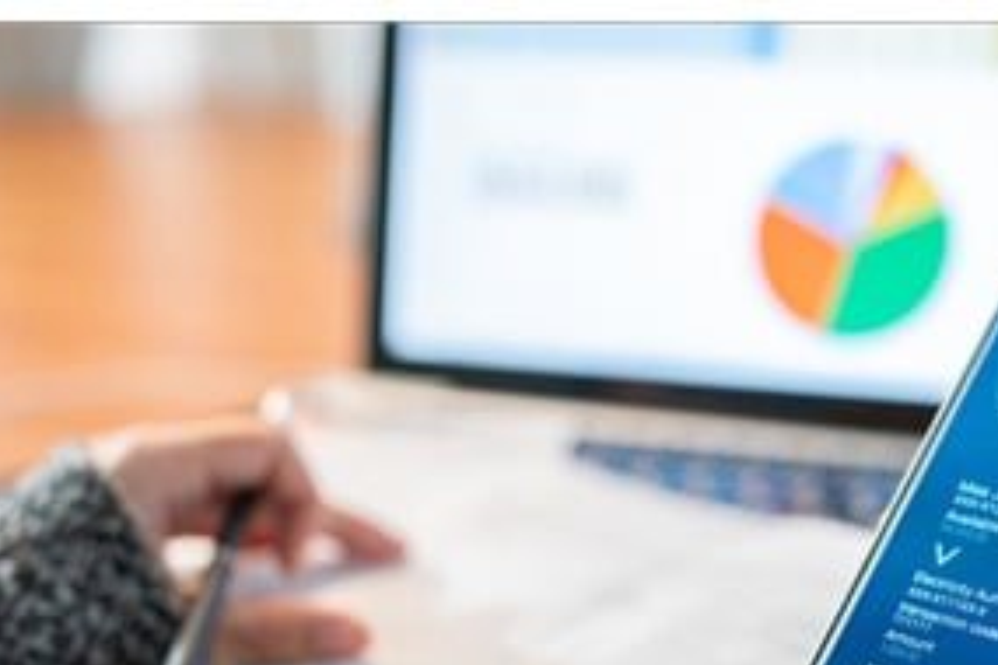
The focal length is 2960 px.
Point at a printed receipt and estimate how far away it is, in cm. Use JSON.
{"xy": [597, 610], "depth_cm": 93.7}
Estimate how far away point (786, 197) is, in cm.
102.4
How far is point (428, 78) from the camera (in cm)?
105.4
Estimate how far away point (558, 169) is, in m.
1.053
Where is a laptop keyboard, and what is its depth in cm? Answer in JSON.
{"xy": [754, 481], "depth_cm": 105.6}
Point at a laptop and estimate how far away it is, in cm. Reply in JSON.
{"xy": [740, 222], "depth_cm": 103.3}
